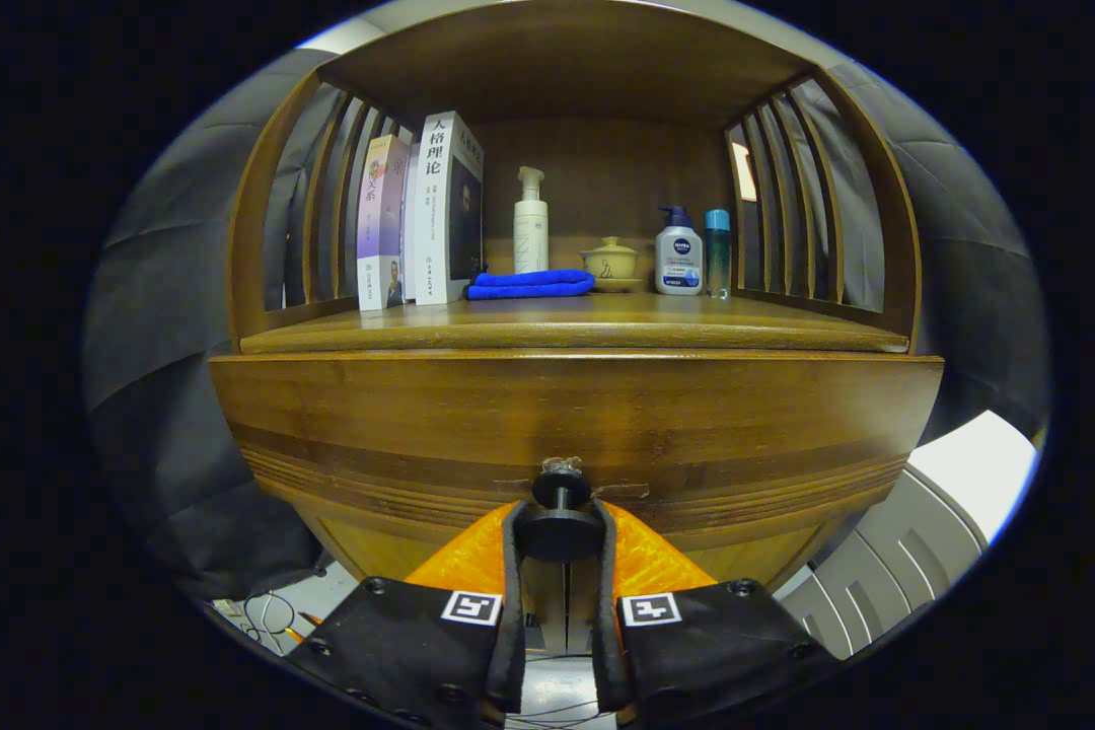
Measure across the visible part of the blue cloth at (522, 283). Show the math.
Physical size ≈ 13.5 cm
Edge pixels: (469, 286), (594, 281)
Size in the image = √((594 − 469)² + (286 − 281)²) = 125 px
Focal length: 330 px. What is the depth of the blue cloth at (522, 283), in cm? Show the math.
Depth = focal length × physical size / size in the image = 330 × 13.5 / 125 = 35.6 cm
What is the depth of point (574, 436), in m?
0.149
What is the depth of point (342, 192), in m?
0.257
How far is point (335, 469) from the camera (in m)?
0.165
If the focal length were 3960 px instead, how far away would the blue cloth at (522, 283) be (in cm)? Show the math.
Depth = focal length × physical size / size in the image = 3960 × 13.5 / 125 = 427.7 cm
